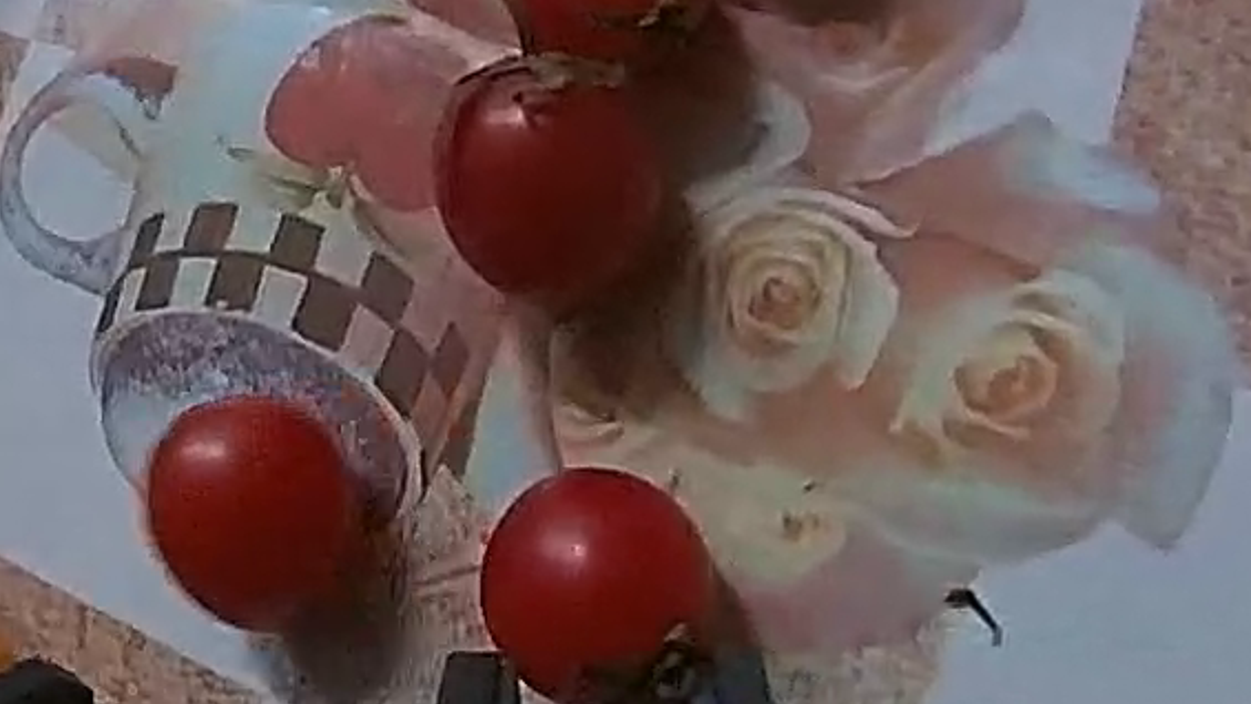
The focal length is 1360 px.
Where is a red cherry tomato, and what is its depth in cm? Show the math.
Position in the image: (594, 585)
Opposite edges: (490, 638), (694, 522)
Size in pixels = sqrt((694 - 490)**2 + (638 - 522)**2) = 235 px
Real size ~ 2.1 cm
Distance from the camera = focal length * real size / size in pixels = 1360 * 2.1 / 235 = 12.2 cm
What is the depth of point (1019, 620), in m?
0.123
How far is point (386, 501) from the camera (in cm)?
14.4
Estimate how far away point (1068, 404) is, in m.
0.124
